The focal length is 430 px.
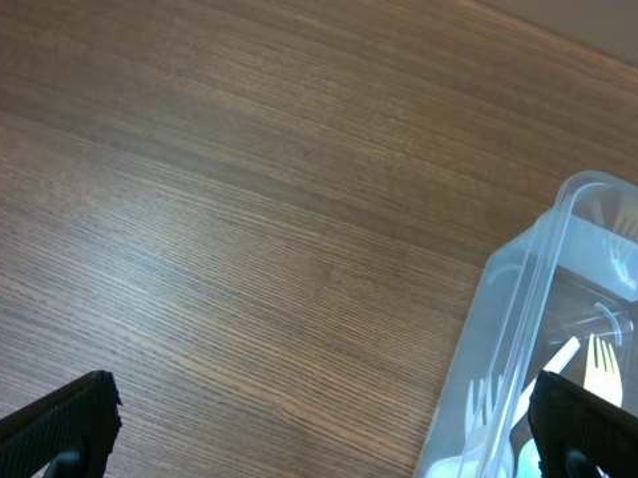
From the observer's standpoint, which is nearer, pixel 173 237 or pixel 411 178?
pixel 173 237

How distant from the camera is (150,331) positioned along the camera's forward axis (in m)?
0.264

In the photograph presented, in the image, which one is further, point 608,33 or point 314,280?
point 608,33

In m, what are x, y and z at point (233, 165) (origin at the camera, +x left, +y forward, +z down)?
(0.061, 0.307, -0.052)

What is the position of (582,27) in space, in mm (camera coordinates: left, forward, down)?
(-230, 370, -185)

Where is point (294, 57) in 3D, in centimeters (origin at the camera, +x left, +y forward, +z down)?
(1.9, 34.3, -14.4)

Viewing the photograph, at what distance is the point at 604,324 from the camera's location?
294mm

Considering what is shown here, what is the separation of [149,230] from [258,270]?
0.251ft

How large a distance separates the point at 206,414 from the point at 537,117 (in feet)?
1.090

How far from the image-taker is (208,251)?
285 mm

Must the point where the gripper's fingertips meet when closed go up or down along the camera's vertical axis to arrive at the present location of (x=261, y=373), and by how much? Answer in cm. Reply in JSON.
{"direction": "down", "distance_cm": 4.8}

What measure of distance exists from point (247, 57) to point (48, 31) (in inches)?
5.95

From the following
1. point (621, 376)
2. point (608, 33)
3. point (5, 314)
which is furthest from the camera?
point (608, 33)

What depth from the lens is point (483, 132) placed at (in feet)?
1.110

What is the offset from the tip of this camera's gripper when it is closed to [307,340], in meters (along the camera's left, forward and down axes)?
(0.008, 0.177, 0.030)

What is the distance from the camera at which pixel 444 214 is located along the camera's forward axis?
12.24 inches

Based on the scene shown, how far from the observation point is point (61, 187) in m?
0.289

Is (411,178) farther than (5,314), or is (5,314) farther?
(411,178)

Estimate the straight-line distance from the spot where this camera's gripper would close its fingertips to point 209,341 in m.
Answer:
0.186

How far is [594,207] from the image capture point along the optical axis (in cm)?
22.9

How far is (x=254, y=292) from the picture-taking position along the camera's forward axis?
0.915ft

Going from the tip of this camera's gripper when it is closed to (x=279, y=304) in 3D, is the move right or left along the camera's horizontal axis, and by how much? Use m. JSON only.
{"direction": "left", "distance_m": 0.026}

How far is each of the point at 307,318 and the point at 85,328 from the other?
135 millimetres

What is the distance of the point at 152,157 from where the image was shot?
0.303m

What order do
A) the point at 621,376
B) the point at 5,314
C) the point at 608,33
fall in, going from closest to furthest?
1. the point at 5,314
2. the point at 621,376
3. the point at 608,33

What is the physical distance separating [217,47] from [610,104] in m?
0.332

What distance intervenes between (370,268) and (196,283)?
0.114 m
